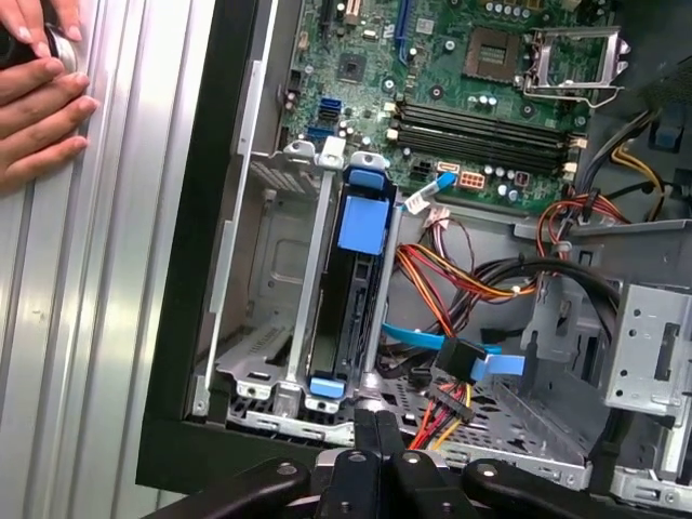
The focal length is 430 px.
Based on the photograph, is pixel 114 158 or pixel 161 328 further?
pixel 114 158

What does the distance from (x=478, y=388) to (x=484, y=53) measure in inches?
10.79

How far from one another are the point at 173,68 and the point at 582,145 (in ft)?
1.126

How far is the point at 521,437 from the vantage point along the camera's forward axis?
258 millimetres

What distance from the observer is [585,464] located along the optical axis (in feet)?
0.679

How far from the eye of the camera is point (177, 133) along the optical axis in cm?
36.9

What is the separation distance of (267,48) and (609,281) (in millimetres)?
248

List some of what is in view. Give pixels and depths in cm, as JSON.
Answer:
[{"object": "metal drive cage", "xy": [261, 282], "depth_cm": 36.8}, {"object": "disk", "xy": [357, 293], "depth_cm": 21.6}]

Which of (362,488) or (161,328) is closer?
(362,488)

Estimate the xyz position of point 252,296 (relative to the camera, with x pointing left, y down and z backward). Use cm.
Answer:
(8.0, 2.7, -36.8)

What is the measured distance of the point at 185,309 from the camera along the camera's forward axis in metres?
0.198

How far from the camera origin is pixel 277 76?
0.322m

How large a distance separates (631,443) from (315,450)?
0.563ft

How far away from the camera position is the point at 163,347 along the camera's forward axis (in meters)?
0.199

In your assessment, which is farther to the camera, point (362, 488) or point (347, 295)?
point (347, 295)

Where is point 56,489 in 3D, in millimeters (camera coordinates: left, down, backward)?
(261, 202, -381)

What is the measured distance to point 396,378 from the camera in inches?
12.09

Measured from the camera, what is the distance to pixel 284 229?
1.204 ft
